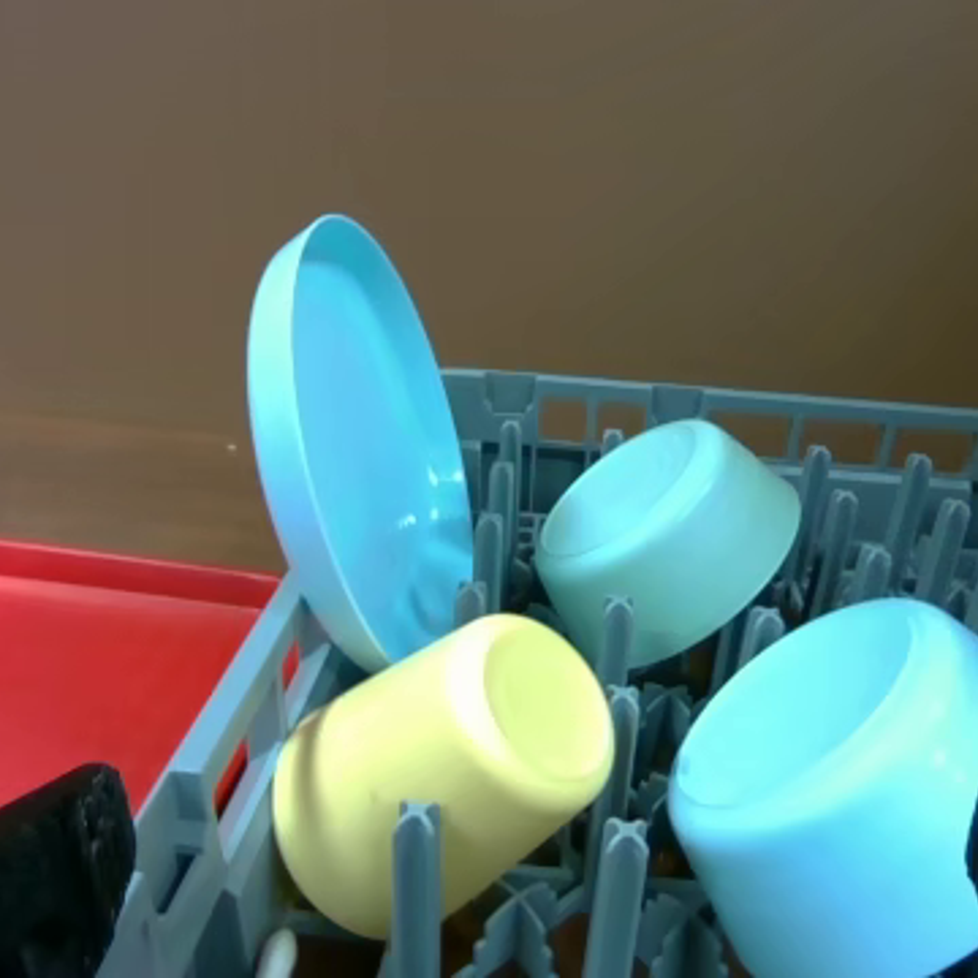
the round light blue plate located at column 346, row 389 left or right of hand: left
end effector to the round light blue plate located at column 346, row 389 axial: 271 millimeters
the yellow cup located at column 471, row 732 left/right from fingers: 21 millimeters to the left
forward reach from fingertips to the yellow cup located at column 471, row 732: 102 millimeters
